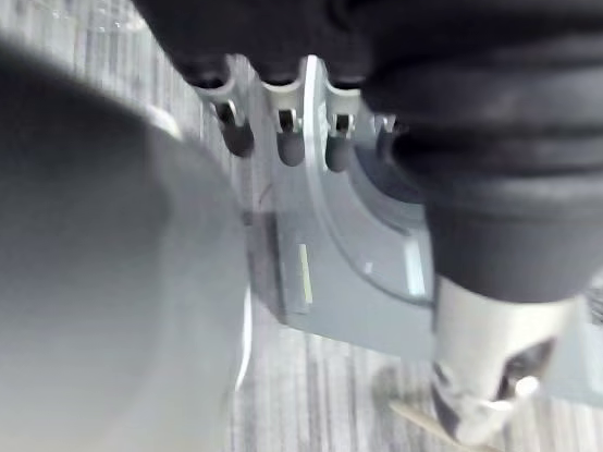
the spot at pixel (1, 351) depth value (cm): 7
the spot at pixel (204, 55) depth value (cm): 8
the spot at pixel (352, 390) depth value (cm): 67
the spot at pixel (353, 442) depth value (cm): 65
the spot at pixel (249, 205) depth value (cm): 66
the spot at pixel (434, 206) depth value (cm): 7
